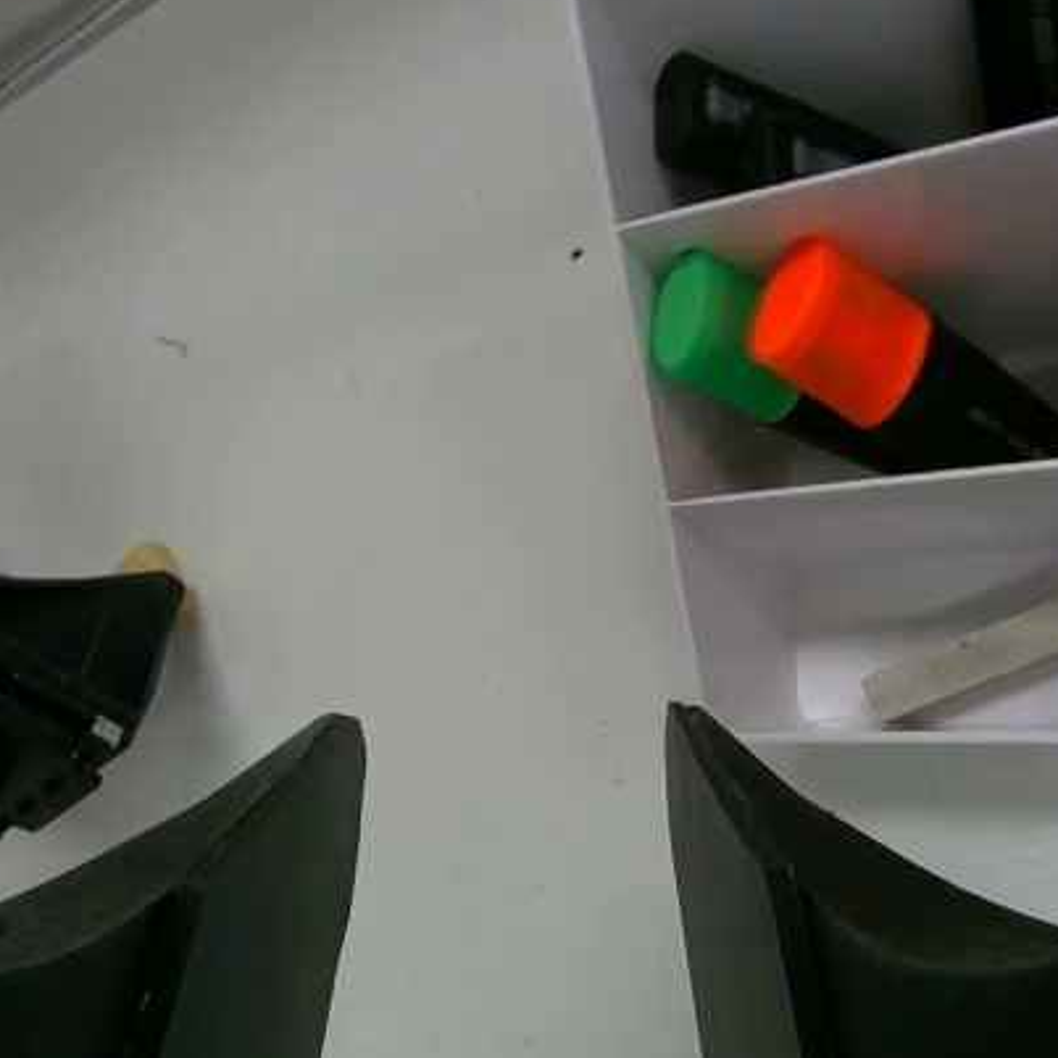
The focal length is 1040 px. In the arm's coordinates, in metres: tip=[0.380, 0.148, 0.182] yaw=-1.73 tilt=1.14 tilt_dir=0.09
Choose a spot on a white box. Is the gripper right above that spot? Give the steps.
White box: pixel (1046, 235)
Going straight down, the gripper lands at: (813, 763)
Offset right in the picture: about 0.074 m
Offset up in the picture: about 0.093 m
Picture right, in the arm's axes = (cos(yaw), sin(yaw)) = (cos(-1.73), sin(-1.73)) = (-0.159, -0.987)
Picture up, in the arm's axes = (-sin(yaw), cos(yaw)) = (0.987, -0.159)
Move = offset right * picture right + offset up * picture up = 0.074 * (-0.159, -0.987) + 0.093 * (0.987, -0.159) = (0.080, -0.088) m
Goal = tip + move = (0.380, 0.148) + (0.080, -0.088) = (0.460, 0.060) m
Length of the move = sqrt(0.080^2 + (-0.088)^2) = 0.119 m
Lined up (within 0.02 m)? 0.119 >= 0.02, so no
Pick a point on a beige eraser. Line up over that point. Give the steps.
Beige eraser: pixel (1056, 627)
Going straight down, the gripper lands at: (813, 763)
Offset right in the picture: about 0.064 m
Offset up in the picture: about 0.028 m
Picture right, in the arm's axes = (cos(yaw), sin(yaw)) = (cos(-1.73), sin(-1.73)) = (-0.159, -0.987)
Picture up, in the arm's axes = (-sin(yaw), cos(yaw)) = (0.987, -0.159)
Move = offset right * picture right + offset up * picture up = 0.064 * (-0.159, -0.987) + 0.028 * (0.987, -0.159) = (0.017, -0.068) m
Goal = tip + move = (0.380, 0.148) + (0.017, -0.068) = (0.397, 0.080) m
Length of the move = sqrt(0.017^2 + (-0.068)^2) = 0.070 m
Already lined up (within 0.02 m)? 0.070 >= 0.02, so no
